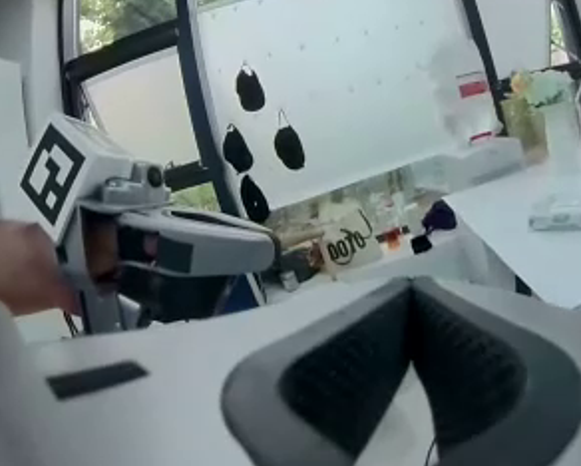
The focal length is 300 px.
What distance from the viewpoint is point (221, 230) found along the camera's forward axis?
0.710 ft

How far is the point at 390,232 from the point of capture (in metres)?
1.698

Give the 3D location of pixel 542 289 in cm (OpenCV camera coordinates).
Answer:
(36.8, 11.9, 37.3)

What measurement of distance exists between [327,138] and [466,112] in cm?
85.8

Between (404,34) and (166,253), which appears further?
(404,34)

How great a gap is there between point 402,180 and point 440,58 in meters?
0.890

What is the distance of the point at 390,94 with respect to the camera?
1.567 m

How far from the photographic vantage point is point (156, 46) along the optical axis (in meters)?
1.660

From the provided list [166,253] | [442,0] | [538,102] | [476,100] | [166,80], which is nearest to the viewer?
[166,253]

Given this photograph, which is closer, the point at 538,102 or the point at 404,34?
the point at 538,102

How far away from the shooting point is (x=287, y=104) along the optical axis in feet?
5.497

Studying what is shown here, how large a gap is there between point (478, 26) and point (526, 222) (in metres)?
1.503

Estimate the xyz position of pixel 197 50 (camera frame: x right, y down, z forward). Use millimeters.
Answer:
(-609, -993, 1610)

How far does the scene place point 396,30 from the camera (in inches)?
56.49

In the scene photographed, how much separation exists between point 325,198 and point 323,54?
86.1 cm

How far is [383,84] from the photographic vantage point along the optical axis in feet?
5.099

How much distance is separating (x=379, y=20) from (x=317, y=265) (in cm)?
146.3

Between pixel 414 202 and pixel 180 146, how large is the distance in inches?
58.61

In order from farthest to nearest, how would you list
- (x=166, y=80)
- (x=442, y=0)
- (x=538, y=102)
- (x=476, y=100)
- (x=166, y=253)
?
(x=166, y=80), (x=442, y=0), (x=476, y=100), (x=538, y=102), (x=166, y=253)

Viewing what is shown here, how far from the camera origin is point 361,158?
1710 mm

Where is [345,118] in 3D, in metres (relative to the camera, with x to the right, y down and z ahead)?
(0.292, -0.652, 1.650)

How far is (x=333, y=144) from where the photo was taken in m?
1.705
